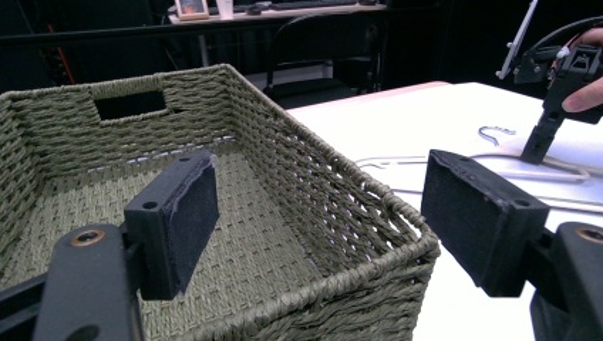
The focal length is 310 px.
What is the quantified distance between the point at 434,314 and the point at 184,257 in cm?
21.5

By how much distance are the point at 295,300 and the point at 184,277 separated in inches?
1.74

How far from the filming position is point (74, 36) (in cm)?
97.9

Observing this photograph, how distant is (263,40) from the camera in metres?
1.935

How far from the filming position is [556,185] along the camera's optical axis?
14.32 inches

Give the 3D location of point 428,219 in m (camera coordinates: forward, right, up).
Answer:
(0.110, 0.046, -0.018)

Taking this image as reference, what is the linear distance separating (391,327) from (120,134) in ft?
1.303

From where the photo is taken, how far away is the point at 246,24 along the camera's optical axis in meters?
1.159

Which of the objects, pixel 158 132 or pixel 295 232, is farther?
pixel 158 132

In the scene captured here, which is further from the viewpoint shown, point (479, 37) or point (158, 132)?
point (479, 37)

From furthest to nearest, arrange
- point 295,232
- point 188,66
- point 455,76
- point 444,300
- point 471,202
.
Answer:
point 188,66 > point 455,76 > point 295,232 > point 444,300 > point 471,202

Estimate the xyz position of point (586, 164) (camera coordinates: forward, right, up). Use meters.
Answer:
(0.403, 0.378, 0.008)

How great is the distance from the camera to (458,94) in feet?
2.138

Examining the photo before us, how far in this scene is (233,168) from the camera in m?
0.410

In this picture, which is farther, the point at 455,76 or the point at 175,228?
the point at 455,76

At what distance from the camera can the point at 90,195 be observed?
1.197 ft

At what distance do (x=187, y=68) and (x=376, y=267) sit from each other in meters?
1.887

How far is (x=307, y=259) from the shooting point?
27.4 centimetres

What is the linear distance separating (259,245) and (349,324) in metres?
0.167

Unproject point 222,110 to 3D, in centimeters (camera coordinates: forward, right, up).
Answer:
(44.3, -11.2, 8.6)

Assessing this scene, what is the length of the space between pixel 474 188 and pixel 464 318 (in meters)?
0.192

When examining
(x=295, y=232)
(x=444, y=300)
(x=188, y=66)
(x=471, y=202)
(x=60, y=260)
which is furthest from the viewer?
(x=188, y=66)

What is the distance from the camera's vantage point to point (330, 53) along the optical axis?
1136mm
